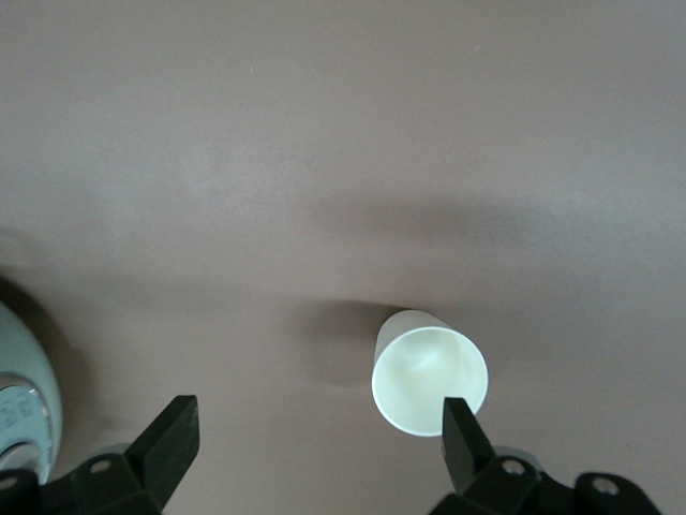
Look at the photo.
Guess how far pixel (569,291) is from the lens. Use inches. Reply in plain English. Pixel (569,291) lies at roughly 13.9in from the camera.
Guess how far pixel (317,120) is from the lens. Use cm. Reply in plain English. Along the camera's viewing axis, pixel (317,120) is 32.8cm out.
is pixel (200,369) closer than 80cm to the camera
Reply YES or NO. YES
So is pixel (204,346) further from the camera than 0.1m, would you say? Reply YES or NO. YES
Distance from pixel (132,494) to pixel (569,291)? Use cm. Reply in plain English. The segment joining pixel (569,291) and pixel (132,494) has a length of 35.6cm.
